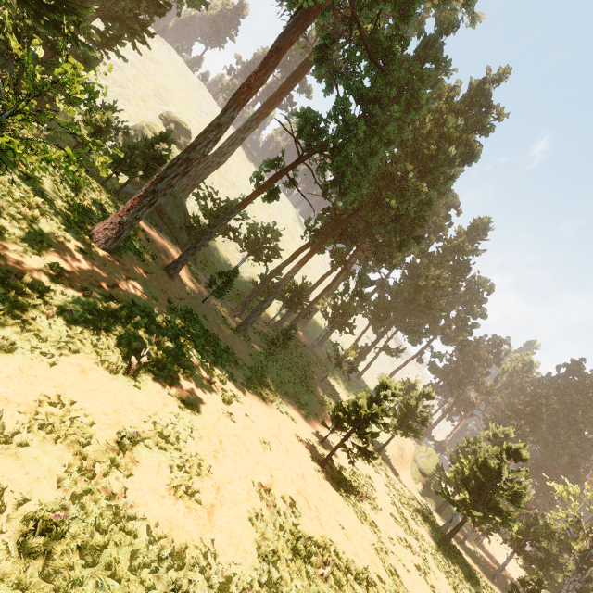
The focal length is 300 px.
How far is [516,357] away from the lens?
76.8 meters

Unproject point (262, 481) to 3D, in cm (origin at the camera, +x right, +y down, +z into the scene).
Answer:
(-105, 574, 921)

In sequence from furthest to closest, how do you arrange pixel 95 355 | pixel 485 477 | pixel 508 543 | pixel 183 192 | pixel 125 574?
1. pixel 508 543
2. pixel 183 192
3. pixel 485 477
4. pixel 95 355
5. pixel 125 574

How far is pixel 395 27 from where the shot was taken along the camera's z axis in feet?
59.2

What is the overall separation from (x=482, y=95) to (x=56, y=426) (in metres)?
33.9

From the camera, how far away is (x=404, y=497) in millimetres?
23000

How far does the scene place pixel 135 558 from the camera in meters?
4.64

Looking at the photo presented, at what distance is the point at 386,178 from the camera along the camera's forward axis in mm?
23422

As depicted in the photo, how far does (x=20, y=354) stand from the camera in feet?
21.9

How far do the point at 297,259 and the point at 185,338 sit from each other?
6018 cm

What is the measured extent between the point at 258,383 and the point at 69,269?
12.9m

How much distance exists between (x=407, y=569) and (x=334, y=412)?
286 inches

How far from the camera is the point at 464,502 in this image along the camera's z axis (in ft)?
64.0

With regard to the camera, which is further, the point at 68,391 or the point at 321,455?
the point at 321,455

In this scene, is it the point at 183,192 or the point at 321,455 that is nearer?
the point at 321,455

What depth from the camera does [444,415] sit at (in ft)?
212

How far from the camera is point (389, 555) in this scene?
43.2 feet

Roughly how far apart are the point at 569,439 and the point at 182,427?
245 feet

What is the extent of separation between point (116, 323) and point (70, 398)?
14.6 ft

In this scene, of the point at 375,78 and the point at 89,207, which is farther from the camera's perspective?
the point at 375,78

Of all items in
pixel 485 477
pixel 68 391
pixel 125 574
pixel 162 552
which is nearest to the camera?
pixel 125 574

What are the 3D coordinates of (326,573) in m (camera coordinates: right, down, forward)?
(0.74, 6.83, 7.32)

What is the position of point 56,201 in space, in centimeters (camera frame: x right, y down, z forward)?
(-995, -393, 1227)
